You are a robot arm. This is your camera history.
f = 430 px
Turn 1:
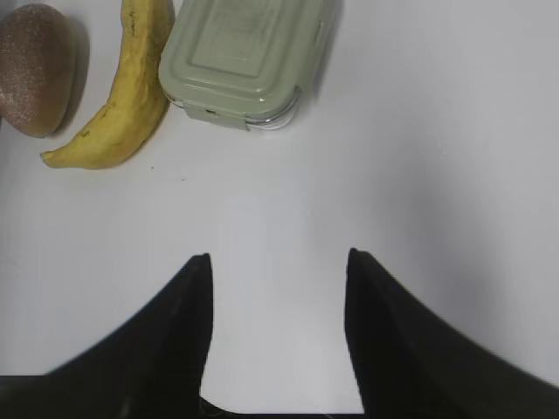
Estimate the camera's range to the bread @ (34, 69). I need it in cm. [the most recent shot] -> Somewhere near 32.6 centimeters.
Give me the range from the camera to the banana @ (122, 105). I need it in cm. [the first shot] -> That's 32.3 centimeters.
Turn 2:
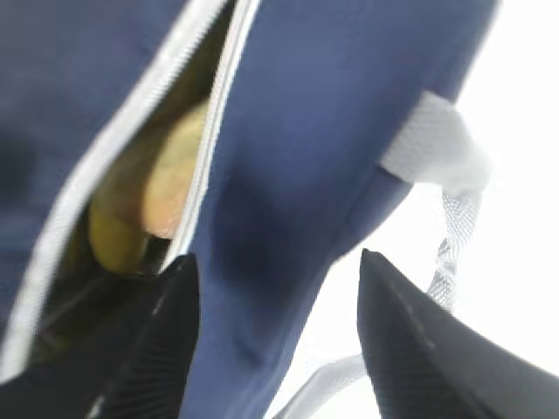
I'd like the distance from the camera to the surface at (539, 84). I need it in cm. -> Its depth is about 27.5 centimeters.
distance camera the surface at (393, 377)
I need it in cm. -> Maybe 9.2 centimeters.
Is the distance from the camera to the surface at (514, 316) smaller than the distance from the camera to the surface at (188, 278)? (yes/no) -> No
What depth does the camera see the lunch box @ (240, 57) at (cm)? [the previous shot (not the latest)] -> 29.1 centimeters from the camera.
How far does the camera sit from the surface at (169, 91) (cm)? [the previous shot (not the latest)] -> 29.8 centimeters or so.
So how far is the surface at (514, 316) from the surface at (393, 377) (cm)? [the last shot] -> ~25.4 centimeters
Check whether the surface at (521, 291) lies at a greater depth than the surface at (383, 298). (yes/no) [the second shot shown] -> Yes
